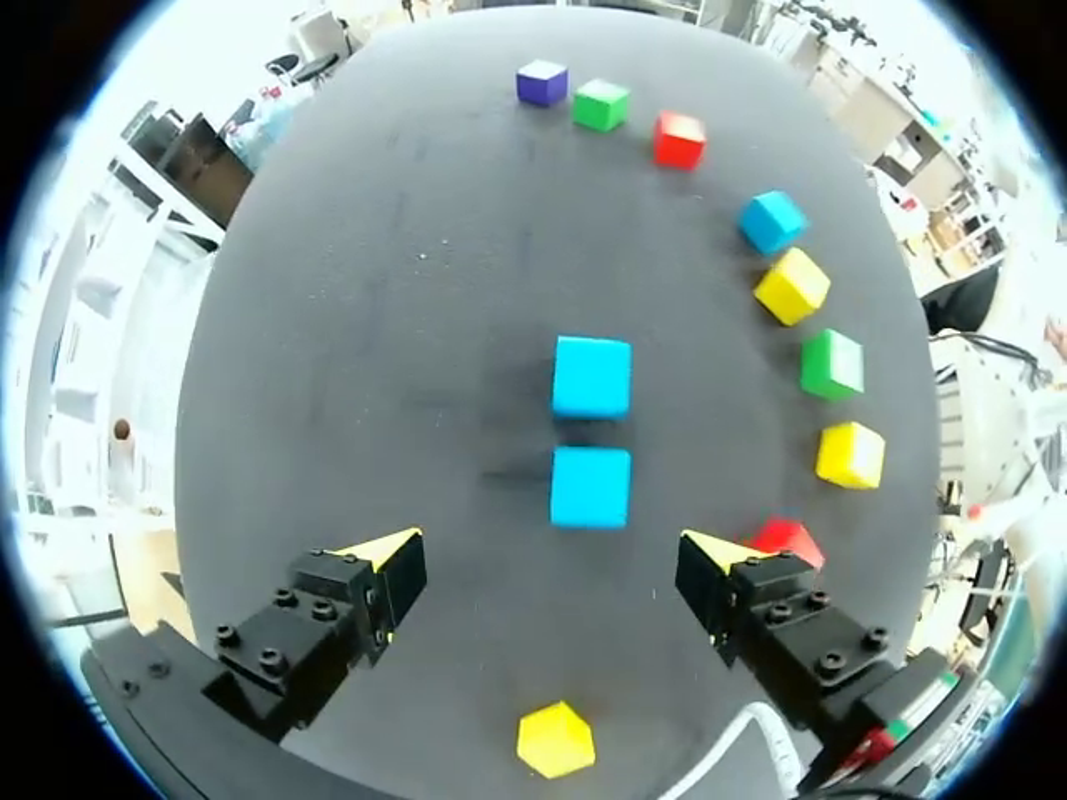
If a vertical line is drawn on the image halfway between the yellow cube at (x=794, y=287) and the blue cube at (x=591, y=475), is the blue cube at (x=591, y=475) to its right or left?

left

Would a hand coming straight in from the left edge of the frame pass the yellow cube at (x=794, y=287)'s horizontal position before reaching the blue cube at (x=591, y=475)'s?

no

